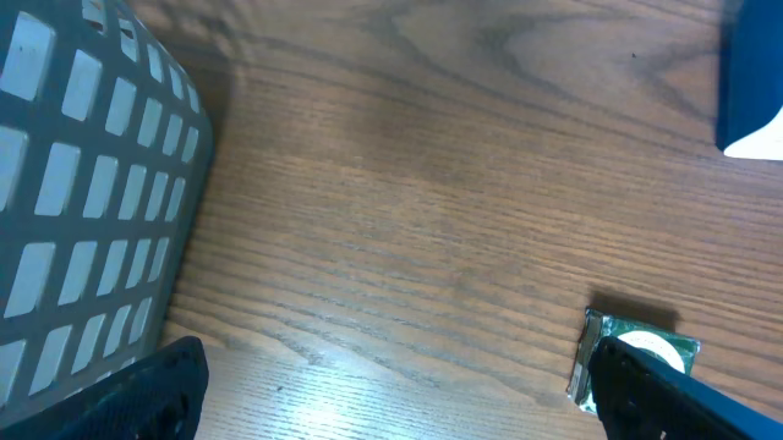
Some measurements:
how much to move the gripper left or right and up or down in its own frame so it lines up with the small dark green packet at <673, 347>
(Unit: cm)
17.5cm right / 10.8cm down
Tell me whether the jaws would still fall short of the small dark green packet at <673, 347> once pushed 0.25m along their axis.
No
